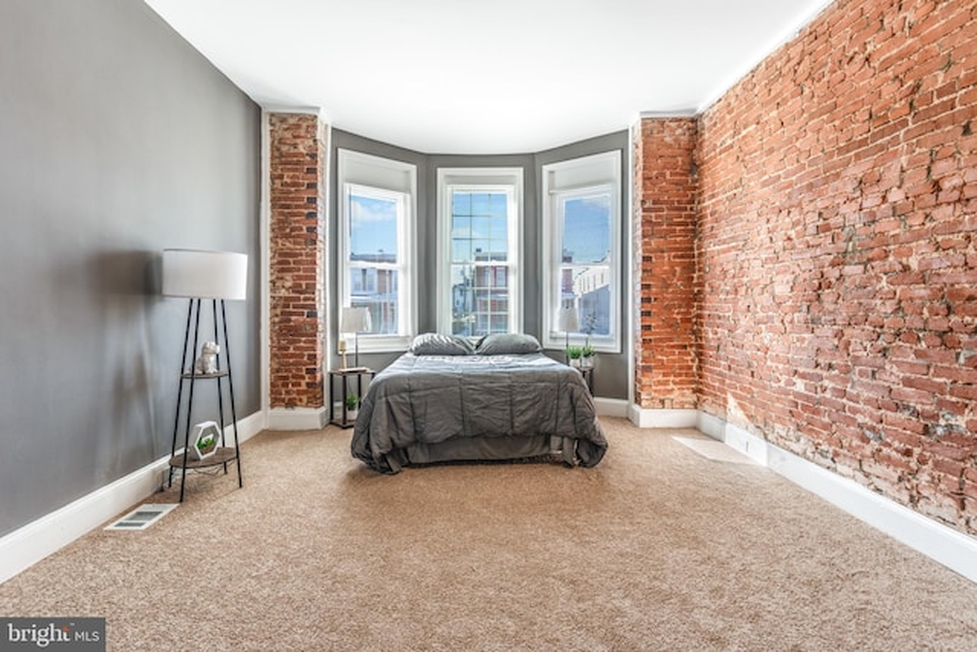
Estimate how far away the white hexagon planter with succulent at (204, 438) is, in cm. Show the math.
Edges: (204, 421), (204, 459)
Actual size ~ 24.2 cm
Apparent size = 459 - 421 = 38 px
Focal length ~ 480 px
Distance = focal length * actual size / apparent size = 480 * 24.2 / 38 = 305.7 cm
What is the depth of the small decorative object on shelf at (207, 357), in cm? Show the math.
Edges: (207, 341), (207, 374)
Actual size ~ 20.9 cm
Apparent size = 374 - 341 = 33 px
Distance = focal length * actual size / apparent size = 480 * 20.9 / 33 = 304.0 cm
